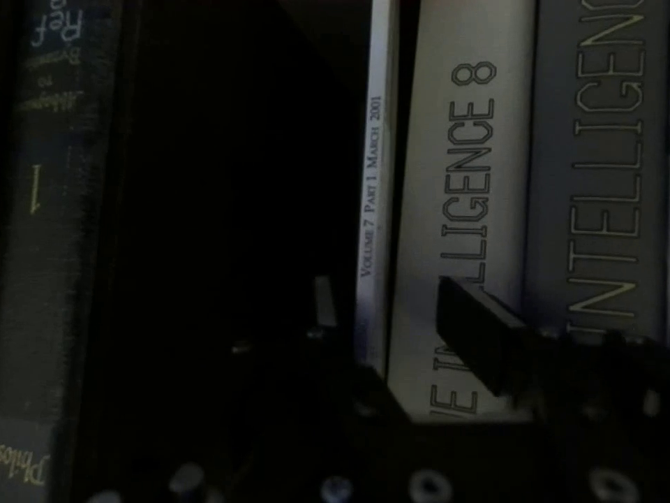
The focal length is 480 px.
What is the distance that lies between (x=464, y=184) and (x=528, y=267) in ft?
0.120

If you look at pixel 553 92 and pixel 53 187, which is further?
pixel 553 92

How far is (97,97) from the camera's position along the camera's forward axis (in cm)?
14.1

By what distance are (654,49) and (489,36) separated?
0.167 feet

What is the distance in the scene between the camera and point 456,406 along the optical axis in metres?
0.165

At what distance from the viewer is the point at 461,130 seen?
178 millimetres

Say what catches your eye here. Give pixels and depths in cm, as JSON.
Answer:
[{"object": "thicker pale book", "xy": [462, 175], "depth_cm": 17.6}, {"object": "black volumes", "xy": [41, 293], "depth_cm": 13.5}, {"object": "thin white book", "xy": [376, 175], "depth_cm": 15.2}, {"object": "dark grey volume", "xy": [599, 175], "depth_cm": 15.7}]

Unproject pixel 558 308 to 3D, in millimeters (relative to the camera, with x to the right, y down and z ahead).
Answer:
(70, 18, 156)

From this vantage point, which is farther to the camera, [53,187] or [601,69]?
[601,69]

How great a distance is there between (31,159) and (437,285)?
0.462 ft

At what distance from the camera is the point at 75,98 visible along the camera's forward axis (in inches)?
5.56

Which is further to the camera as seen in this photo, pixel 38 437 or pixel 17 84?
pixel 17 84

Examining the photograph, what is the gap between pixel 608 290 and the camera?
0.499ft

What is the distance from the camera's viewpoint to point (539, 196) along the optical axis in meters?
0.164

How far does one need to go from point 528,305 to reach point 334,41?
19.0 centimetres

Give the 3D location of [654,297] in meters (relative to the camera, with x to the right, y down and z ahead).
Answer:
(0.095, 0.014, 0.149)

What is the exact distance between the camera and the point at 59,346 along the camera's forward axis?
0.130 m

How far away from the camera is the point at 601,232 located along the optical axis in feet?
0.507
